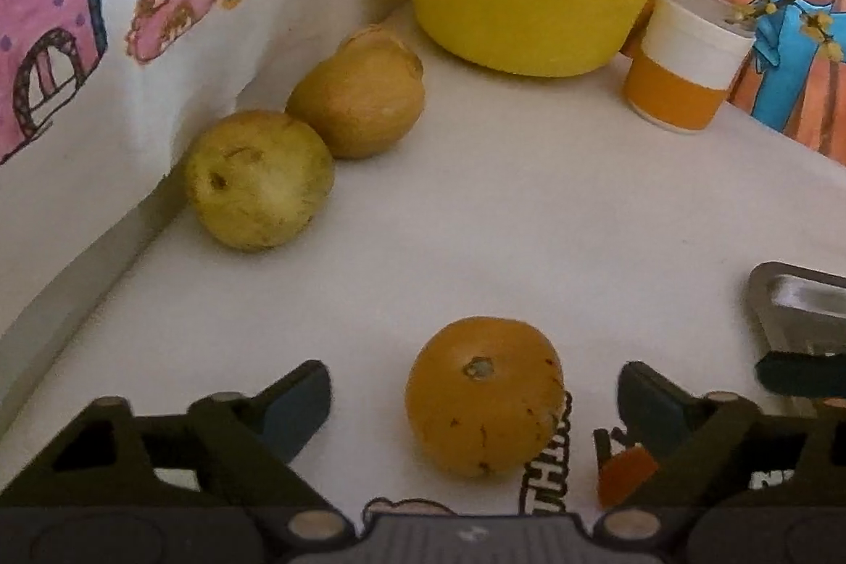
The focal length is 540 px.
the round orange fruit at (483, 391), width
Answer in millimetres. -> 43 millimeters.
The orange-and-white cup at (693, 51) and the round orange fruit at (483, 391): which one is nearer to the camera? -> The round orange fruit.
